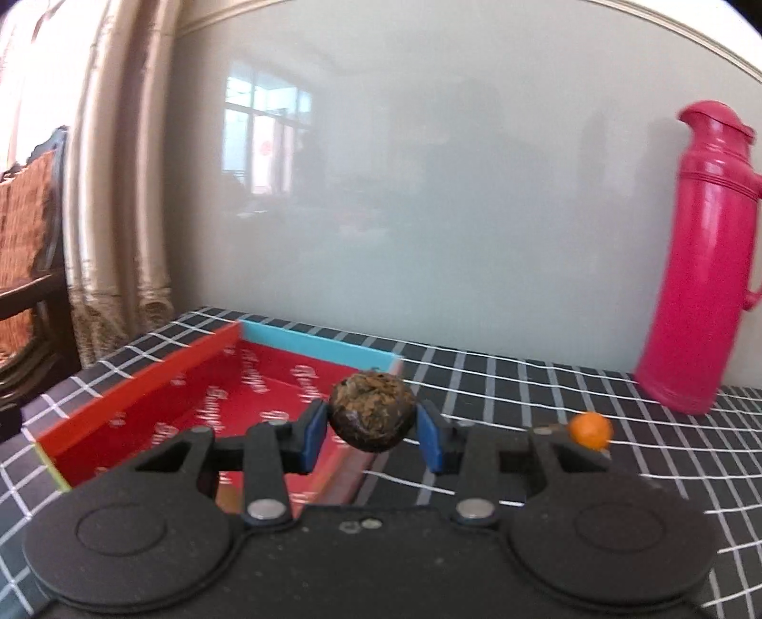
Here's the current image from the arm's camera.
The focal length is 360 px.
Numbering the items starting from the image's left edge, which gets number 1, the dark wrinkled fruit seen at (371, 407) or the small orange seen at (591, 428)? the dark wrinkled fruit
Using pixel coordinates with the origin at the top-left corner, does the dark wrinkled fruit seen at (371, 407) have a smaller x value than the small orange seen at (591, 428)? yes
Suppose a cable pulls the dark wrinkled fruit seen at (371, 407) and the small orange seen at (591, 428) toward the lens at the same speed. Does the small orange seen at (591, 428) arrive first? no
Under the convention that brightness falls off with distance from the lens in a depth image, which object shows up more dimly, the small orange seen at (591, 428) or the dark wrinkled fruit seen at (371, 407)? the small orange
